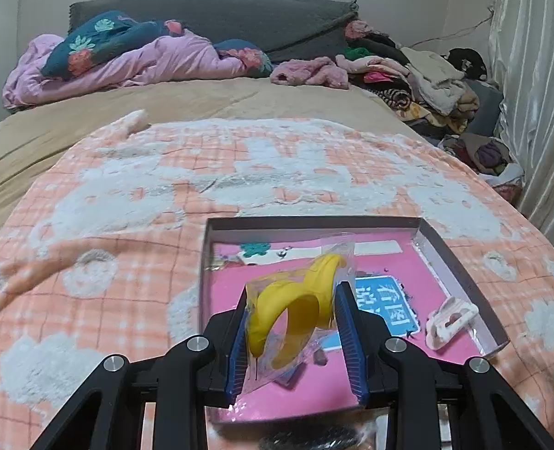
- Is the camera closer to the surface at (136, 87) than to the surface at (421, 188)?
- No.
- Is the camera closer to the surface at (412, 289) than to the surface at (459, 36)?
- Yes.
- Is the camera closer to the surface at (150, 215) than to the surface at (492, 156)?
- Yes.
